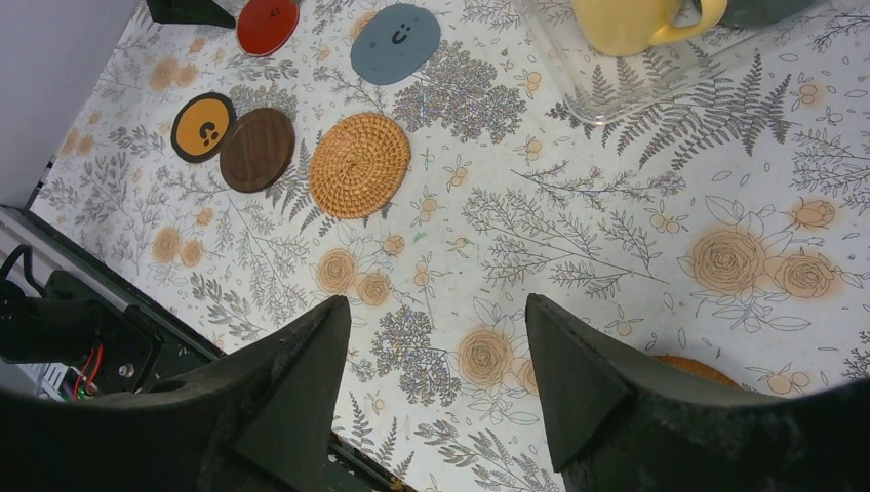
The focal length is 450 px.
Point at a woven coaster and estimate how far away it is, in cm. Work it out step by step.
Location: (360, 159)
Edges: (340, 218), (377, 113)
Apparent span = √((377 − 340)² + (218 − 113)²) = 111 px
Physical span ≈ 9.9 cm
Depth = focal length × physical span ÷ apparent span = 450 × 9.9 ÷ 111 = 40.1 cm
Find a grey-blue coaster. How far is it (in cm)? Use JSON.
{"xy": [394, 46], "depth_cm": 41.2}
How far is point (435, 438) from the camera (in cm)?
32.2
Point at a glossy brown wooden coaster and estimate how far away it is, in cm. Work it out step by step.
Location: (261, 138)
Edges: (238, 190), (277, 111)
Apparent span = √((277 − 238)² + (190 − 111)²) = 88 px
Physical span ≈ 8.7 cm
Depth = focal length × physical span ÷ apparent span = 450 × 8.7 ÷ 88 = 44.5 cm
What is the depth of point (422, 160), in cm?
37.6
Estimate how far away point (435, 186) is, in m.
0.37
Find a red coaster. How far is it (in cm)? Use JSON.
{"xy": [273, 33], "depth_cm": 47.2}
